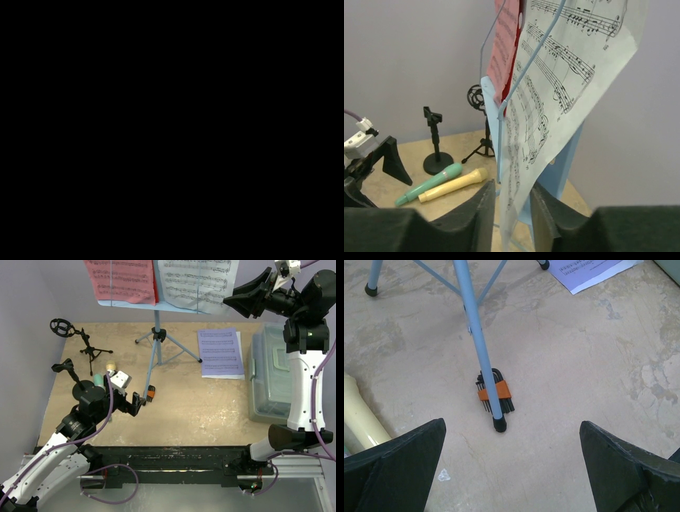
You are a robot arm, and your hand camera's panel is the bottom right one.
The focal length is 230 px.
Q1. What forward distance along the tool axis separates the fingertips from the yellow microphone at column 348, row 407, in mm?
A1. 107

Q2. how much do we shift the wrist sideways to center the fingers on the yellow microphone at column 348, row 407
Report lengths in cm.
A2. 23.9 to the left

